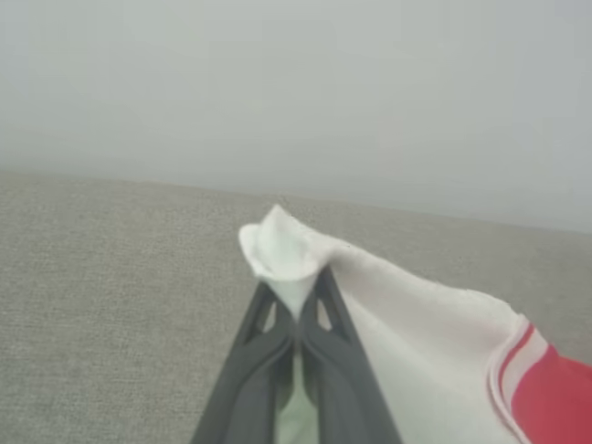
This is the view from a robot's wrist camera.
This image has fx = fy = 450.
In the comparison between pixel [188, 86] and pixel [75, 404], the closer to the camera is pixel [75, 404].
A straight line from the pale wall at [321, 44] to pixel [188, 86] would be 16.2 centimeters long.
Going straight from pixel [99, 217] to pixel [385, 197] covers 40.6 centimeters.
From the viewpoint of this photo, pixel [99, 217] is 35.4 centimeters away.
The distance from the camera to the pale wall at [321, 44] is 52.0 centimeters.
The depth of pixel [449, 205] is 66.6 centimeters.
